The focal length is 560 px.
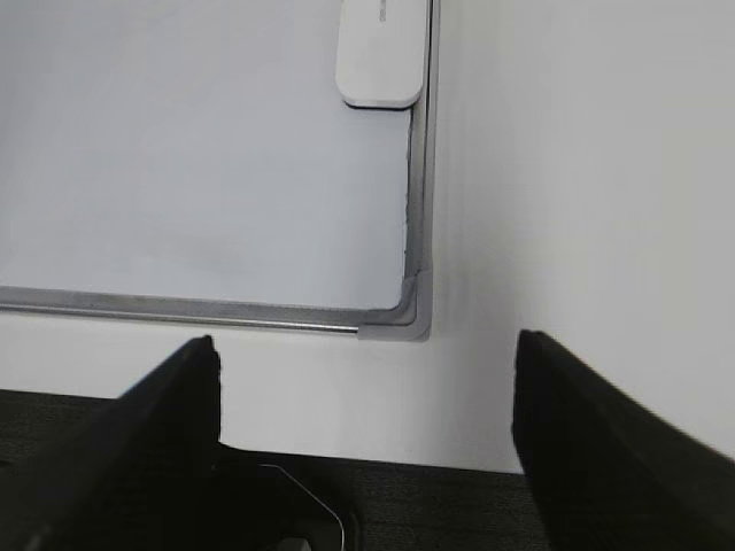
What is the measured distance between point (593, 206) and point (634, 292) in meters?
0.07

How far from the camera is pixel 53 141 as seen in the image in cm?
41.9

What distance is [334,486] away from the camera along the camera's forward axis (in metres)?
1.02

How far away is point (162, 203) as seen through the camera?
0.40 metres

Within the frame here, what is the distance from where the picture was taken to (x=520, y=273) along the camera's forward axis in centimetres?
38.7

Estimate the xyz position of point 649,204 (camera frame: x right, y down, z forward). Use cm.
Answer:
(19.5, -3.5, 39.6)

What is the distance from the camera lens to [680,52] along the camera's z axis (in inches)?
16.75

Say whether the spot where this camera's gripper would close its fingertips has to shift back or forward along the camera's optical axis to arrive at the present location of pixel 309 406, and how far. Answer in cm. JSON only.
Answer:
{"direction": "forward", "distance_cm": 24.8}

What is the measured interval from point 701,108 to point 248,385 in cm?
37.7

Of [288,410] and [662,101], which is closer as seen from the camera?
[288,410]

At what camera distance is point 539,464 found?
0.11m

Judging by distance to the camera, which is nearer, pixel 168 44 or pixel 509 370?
pixel 509 370

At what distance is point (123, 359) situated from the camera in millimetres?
381

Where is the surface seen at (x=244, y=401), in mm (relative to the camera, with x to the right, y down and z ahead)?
(-83, 96, 372)

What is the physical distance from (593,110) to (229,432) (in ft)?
1.12

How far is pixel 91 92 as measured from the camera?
42.9cm

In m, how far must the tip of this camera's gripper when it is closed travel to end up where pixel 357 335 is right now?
0.25

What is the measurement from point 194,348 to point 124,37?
41.1 centimetres

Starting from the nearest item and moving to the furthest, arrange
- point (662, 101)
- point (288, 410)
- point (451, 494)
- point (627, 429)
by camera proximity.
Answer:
1. point (627, 429)
2. point (288, 410)
3. point (662, 101)
4. point (451, 494)

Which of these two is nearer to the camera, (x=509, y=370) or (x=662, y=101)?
(x=509, y=370)

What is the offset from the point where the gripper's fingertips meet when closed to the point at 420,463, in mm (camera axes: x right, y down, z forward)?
(33, 107, 237)

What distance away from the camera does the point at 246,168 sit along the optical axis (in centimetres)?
40.8

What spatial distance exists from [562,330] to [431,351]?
0.289ft

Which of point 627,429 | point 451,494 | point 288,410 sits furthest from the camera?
point 451,494

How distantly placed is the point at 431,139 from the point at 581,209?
0.12 meters

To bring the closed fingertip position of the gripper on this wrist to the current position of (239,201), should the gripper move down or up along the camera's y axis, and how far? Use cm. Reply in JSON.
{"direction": "up", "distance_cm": 6.3}

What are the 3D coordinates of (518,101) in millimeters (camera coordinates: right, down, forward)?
(110, -114, 420)
